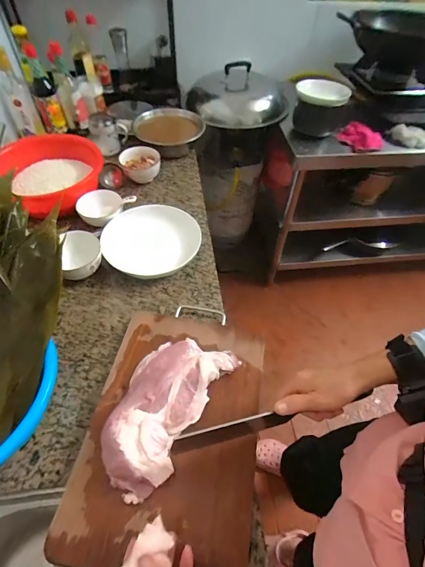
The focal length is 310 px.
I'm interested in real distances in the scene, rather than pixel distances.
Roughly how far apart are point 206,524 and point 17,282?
1.473 feet

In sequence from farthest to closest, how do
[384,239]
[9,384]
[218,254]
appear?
[218,254], [384,239], [9,384]

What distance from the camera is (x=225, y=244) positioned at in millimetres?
1739

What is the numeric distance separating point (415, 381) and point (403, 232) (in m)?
1.35

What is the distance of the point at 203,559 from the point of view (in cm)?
39.4

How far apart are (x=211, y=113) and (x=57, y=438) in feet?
3.87

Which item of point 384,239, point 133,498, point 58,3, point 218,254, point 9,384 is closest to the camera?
point 133,498

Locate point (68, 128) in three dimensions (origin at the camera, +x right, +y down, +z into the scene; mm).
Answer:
(-486, -523, 1036)

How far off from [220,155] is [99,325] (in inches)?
44.02

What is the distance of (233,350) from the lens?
56.0cm

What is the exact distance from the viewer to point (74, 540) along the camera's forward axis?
0.39 meters

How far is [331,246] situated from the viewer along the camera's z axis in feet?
4.98

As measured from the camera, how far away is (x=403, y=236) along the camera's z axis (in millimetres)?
1525

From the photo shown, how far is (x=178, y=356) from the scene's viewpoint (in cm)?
52.4

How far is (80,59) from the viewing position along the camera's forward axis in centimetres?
114.2

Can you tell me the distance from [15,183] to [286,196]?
1.16 meters

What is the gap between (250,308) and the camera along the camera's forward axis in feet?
5.18

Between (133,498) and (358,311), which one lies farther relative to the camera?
(358,311)

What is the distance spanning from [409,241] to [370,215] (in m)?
0.35

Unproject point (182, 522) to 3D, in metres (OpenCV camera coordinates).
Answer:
(-0.040, 0.321, 0.414)

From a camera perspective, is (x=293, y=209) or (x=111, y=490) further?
(x=293, y=209)

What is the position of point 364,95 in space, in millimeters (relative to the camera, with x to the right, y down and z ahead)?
(595, -733, 1202)

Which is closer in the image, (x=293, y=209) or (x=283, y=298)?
(x=293, y=209)
